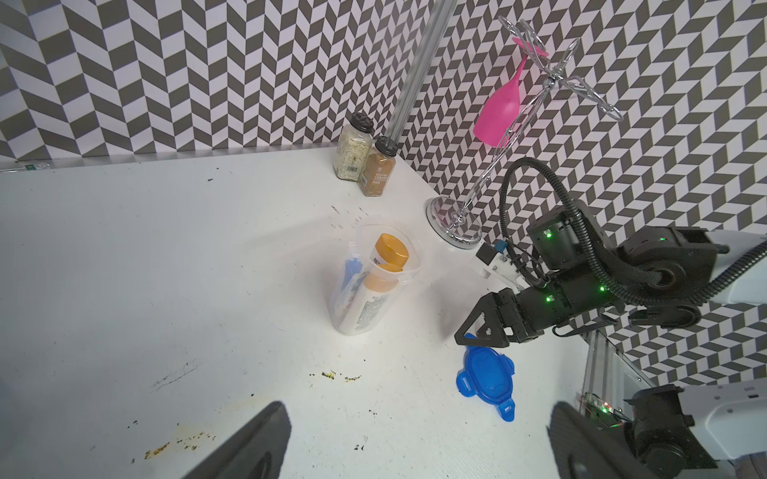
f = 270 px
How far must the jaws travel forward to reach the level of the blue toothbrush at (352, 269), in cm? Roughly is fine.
19
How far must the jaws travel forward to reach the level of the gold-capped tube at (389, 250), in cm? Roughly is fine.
21
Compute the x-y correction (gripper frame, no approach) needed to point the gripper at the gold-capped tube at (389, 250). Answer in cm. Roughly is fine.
2 left, then 4 down
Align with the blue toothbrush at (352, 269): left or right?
left
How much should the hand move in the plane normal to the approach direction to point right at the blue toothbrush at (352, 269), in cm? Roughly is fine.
6 left, then 6 down
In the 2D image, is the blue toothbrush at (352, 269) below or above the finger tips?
above
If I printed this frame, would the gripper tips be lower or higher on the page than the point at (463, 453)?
higher
